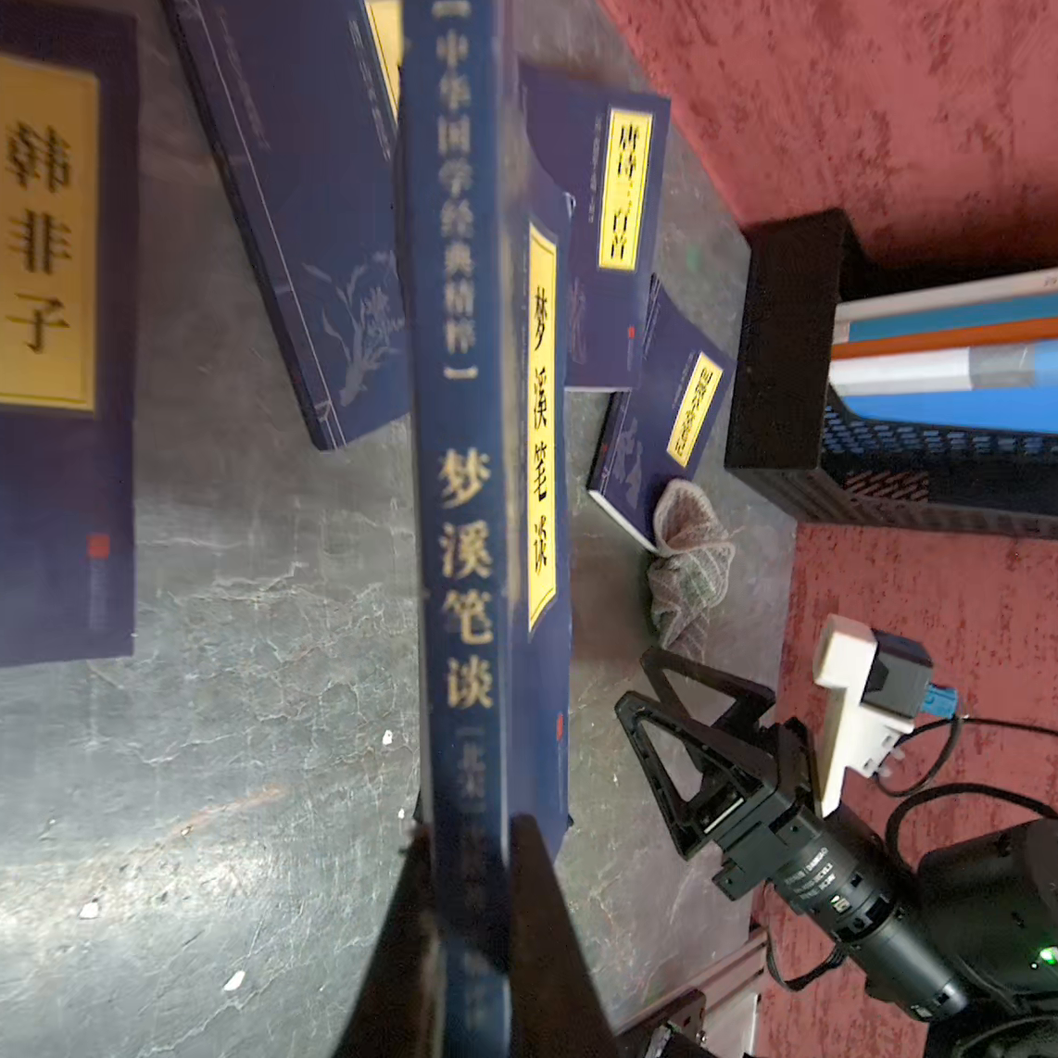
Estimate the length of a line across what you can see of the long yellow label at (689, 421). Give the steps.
Real size ≈ 9.4 cm
Edges: (676, 460), (711, 359)
Size in the image = √((711 - 676)² + (460 - 359)²) = 107 px
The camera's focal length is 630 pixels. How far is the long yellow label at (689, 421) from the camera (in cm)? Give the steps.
Depth = focal length · real size / size in the image = 630 · 9.4 / 107 = 55.3 cm
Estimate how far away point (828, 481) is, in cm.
62.2
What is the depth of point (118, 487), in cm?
20.3
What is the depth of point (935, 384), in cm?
56.7
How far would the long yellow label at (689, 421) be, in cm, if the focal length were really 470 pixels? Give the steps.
Depth = focal length · real size / size in the image = 470 · 9.4 / 107 = 41.3 cm
